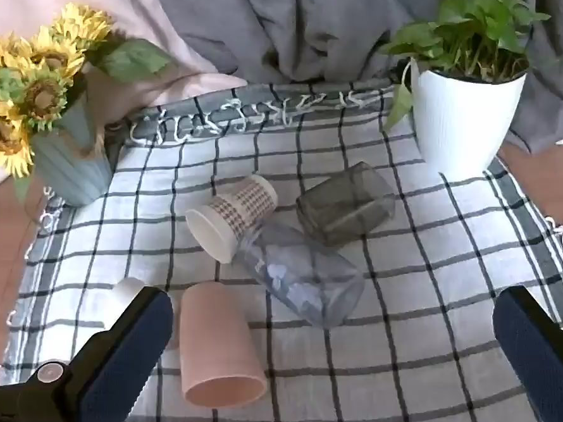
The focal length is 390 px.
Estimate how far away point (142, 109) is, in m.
0.587
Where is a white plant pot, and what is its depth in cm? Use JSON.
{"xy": [461, 121], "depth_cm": 42.2}
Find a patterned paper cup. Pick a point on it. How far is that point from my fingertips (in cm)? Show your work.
Where the fingertips would meet: pixel (334, 283), depth ≈ 12.9 cm
Patterned paper cup: pixel (219, 223), depth ≈ 39.2 cm
Forward = object depth - fingertip depth = 39.2 - 12.9 = 26.3 cm
Right of the fingertips ≈ -11.8 cm
Down from the fingertips ≈ 1.2 cm
Straight-line distance = sqrt(forward^2 + right^2 + down^2) = sqrt(26.3^2 + (-11.8)^2 + 1.2^2) = 28.9 cm
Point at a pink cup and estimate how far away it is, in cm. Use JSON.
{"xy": [222, 372], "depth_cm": 27.3}
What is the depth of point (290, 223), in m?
0.463
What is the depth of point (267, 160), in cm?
54.4
